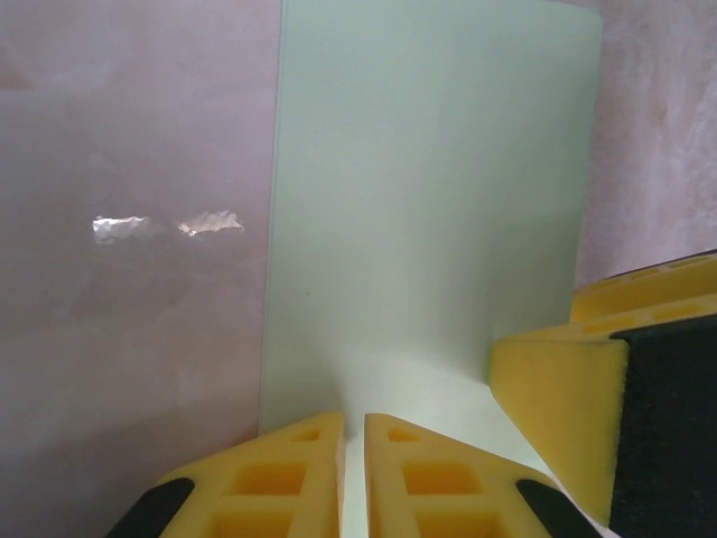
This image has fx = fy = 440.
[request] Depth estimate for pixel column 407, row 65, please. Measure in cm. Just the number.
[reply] 9.5
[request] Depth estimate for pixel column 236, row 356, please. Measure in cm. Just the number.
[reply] 7.8
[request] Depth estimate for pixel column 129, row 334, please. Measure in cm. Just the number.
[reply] 6.6
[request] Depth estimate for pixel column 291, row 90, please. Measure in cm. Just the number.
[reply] 7.7
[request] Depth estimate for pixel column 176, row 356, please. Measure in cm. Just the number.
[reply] 7.1
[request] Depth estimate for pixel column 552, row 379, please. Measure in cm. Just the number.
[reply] 8.9
